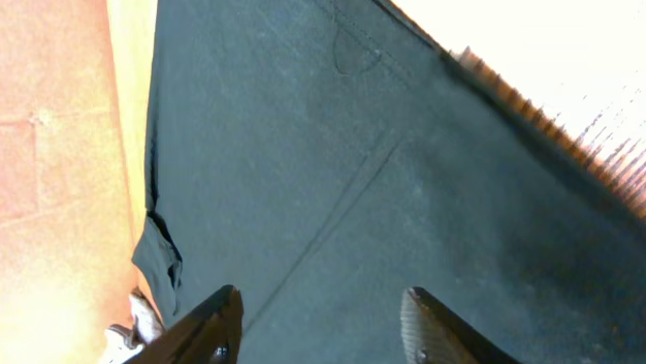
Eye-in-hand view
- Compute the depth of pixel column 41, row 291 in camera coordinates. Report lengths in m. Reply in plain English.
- I'd say 0.573 meters.
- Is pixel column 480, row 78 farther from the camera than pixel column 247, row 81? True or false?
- False.
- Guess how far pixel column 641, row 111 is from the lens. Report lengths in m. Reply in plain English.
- That's 0.092 meters.
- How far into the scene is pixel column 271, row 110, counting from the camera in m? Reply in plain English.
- The camera is 0.212 meters from pixel column 271, row 110.
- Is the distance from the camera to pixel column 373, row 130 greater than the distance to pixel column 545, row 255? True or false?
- True.
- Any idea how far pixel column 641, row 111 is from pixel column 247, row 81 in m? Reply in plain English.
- Roughly 0.198 meters.
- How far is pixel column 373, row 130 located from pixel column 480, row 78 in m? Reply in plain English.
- 0.053 meters or so.
